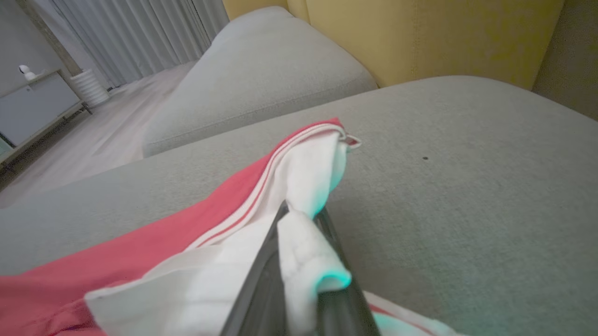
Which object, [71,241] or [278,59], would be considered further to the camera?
[278,59]

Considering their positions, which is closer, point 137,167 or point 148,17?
point 137,167

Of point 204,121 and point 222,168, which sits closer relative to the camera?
point 222,168

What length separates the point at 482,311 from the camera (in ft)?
0.359

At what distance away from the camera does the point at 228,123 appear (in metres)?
0.476

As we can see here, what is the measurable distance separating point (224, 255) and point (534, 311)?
0.154 meters

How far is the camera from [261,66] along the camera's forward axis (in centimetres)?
56.3

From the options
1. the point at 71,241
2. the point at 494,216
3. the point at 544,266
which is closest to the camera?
the point at 544,266

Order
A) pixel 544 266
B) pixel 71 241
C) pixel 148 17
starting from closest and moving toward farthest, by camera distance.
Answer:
pixel 544 266 < pixel 71 241 < pixel 148 17

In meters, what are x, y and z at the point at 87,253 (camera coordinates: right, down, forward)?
(-0.171, 0.054, 0.180)

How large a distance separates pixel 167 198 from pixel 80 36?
4138 mm

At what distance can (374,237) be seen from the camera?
0.490 feet

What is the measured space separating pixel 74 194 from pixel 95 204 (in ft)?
0.262

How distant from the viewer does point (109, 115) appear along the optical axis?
84.90 inches

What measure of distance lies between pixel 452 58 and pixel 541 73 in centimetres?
23.2

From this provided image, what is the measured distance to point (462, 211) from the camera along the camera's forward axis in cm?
14.9

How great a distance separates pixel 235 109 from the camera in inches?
18.79

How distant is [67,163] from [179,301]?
2096 mm

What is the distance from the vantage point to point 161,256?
152mm

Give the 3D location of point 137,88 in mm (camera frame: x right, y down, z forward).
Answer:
(-1945, -1185, 2712)

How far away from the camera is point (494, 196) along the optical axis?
152 millimetres

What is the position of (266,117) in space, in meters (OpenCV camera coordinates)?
(-0.066, -0.141, 0.471)

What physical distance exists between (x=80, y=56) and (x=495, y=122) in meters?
4.108
